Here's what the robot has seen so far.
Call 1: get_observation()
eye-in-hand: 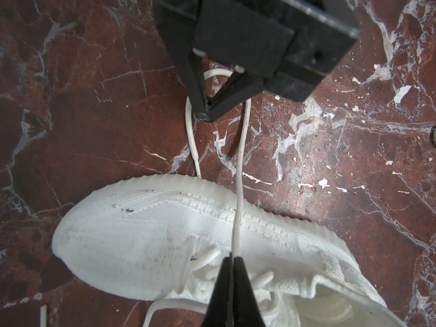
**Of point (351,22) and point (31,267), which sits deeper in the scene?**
point (31,267)

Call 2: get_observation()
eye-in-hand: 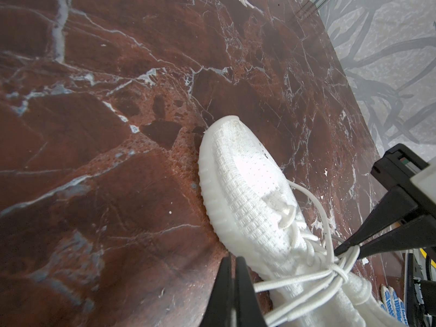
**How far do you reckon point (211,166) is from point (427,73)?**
73.4 cm

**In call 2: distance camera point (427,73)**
47.3 cm

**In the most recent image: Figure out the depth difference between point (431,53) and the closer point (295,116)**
17.1 cm

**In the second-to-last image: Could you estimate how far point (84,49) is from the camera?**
16.6 cm

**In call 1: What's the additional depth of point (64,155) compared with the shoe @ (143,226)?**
2.6 cm

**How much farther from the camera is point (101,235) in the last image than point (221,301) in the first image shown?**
4.7 cm

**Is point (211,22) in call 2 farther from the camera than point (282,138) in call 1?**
yes

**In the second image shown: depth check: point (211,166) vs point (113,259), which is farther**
point (211,166)

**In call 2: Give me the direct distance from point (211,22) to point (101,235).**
23.5 cm

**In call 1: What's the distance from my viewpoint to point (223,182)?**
17.4 cm

